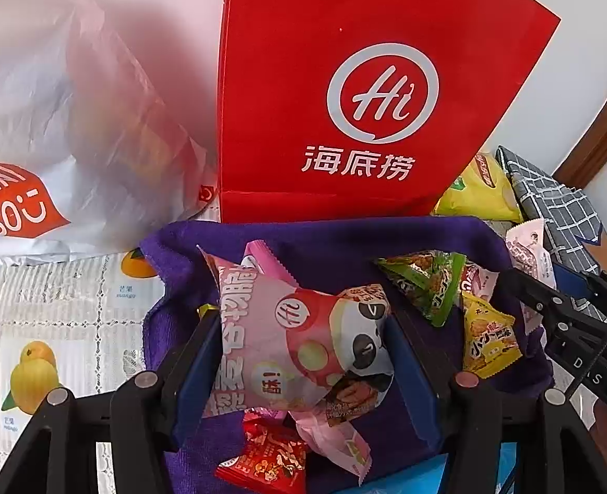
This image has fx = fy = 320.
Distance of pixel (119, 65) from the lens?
16.0 centimetres
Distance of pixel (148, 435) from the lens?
5.5 centimetres
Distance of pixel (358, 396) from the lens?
11.3 centimetres
